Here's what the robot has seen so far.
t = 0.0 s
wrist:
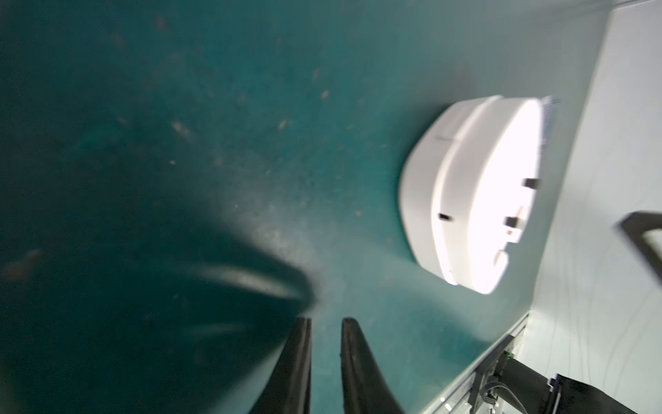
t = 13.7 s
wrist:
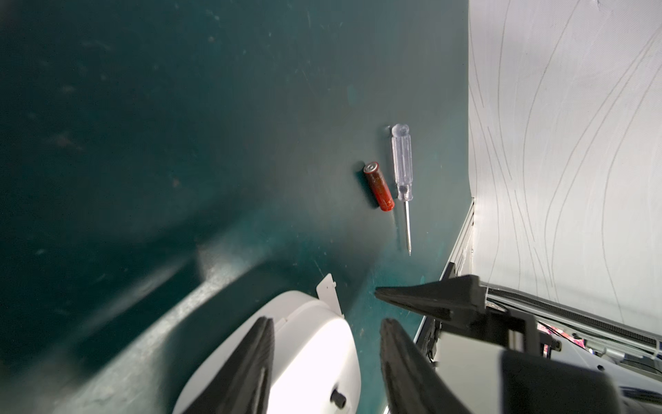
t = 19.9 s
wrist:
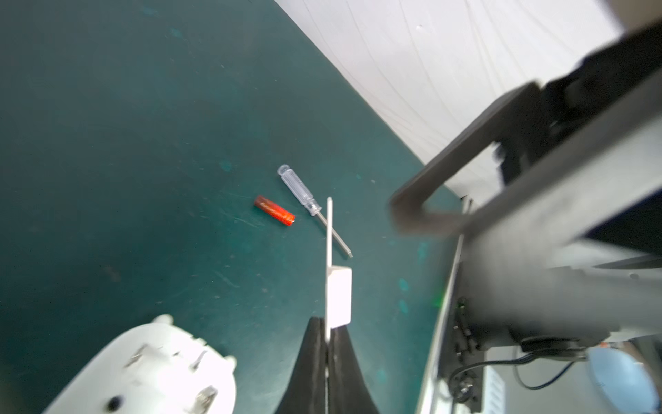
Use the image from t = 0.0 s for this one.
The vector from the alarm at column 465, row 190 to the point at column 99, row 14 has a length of 4.8 inches.
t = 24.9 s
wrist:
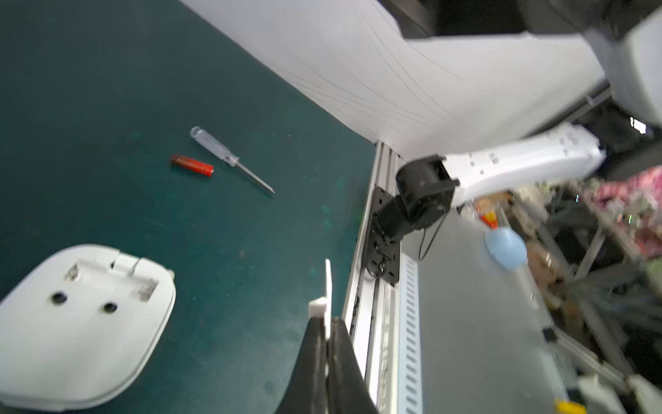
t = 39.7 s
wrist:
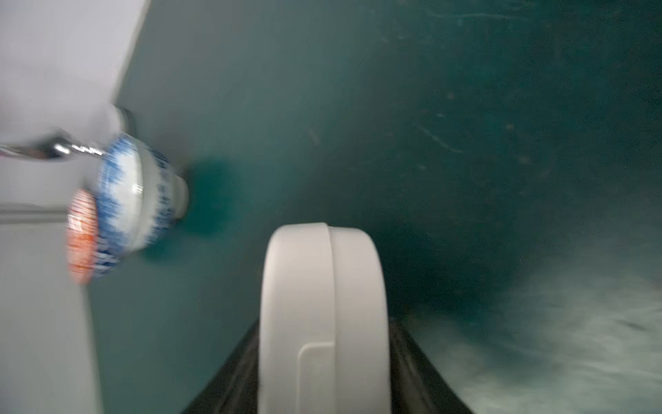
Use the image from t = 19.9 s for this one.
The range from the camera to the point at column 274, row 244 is 10.2 inches.
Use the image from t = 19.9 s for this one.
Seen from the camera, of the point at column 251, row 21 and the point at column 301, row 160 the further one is the point at column 251, row 21.
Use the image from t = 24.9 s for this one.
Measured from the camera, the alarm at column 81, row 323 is 6.1 inches away.
